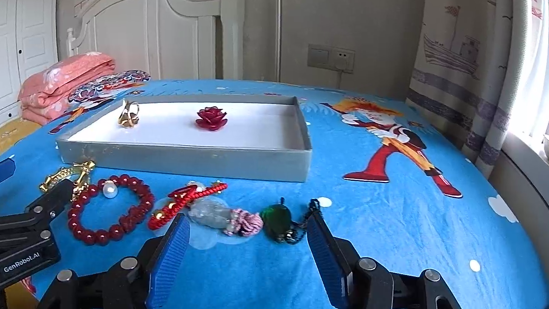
Prompt: Looking at a see-through print of this image from the printed side, is the green pendant to the left or right of the pearl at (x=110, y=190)?
Response: Right

Prompt: Would nudging the green pendant rightward in the camera's view give it more room from the pearl?
Response: Yes

